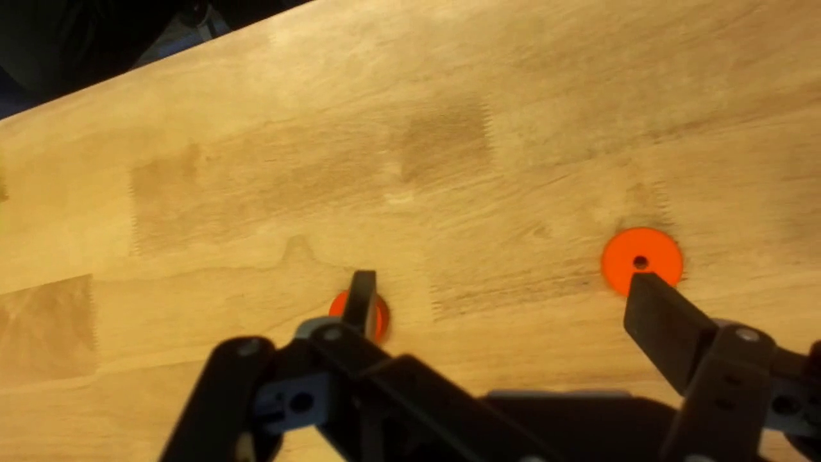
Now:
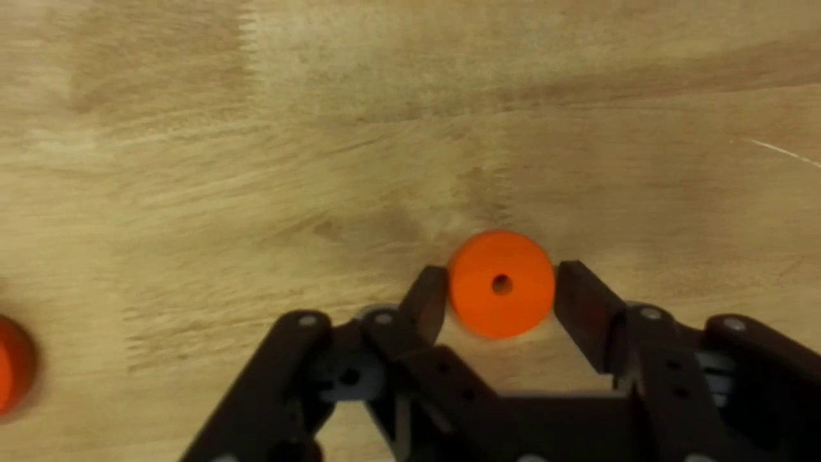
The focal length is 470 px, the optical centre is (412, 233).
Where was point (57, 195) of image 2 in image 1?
[396, 226]
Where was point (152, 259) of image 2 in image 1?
[443, 257]
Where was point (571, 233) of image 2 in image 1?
[720, 220]
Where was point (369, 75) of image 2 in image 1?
[560, 137]
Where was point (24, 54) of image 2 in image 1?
[380, 157]
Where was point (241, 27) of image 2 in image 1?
[484, 124]
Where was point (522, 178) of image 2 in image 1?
[674, 186]
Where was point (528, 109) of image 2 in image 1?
[673, 140]
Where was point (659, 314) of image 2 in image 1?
on the gripper
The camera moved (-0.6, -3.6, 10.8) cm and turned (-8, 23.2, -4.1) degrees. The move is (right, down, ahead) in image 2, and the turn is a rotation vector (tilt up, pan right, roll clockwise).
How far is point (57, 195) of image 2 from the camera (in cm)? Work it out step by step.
Same point in image 1: (396, 226)
Lens distortion: small
With the camera's turn undone = (396, 226) rotated by (8, -23.2, 4.1) degrees = (193, 146)
Parallax in x = 193 - 57 = 136 px
Pixels from centre = 193 - 412 = -219 px
Depth = (focal length * move right - pixels from centre * move ahead) / parallax = (470 * (-0.6) - (-219) * 10.8) / 136 = (-282 - (-2365.2)) / 136 = 2083.2 / 136 = 15.3 cm
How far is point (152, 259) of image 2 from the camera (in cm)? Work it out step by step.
Same point in image 1: (443, 257)
Lens distortion: small
With the camera's turn undone = (443, 257) rotated by (8, -23.2, 4.1) degrees = (246, 185)
Parallax in x = 246 - 152 = 94 px
Pixels from centre = 246 - 412 = -166 px
Depth = (focal length * move right - pixels from centre * move ahead) / parallax = (470 * (-0.6) - (-166) * 10.8) / 94 = (-282 - (-1792.8)) / 94 = 1510.8 / 94 = 16.1 cm
